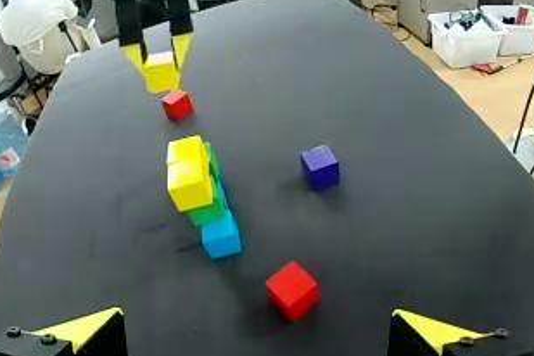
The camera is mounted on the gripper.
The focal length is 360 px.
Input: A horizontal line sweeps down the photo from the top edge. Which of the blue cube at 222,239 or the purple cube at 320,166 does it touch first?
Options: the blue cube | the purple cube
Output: the purple cube
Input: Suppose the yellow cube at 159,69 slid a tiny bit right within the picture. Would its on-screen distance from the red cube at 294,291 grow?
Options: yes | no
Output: no
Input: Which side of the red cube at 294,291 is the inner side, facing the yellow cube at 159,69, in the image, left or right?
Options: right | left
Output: left
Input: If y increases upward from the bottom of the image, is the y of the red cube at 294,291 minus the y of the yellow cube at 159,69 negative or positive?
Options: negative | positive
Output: negative
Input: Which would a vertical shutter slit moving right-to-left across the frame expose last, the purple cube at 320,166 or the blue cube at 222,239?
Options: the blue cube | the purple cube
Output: the blue cube
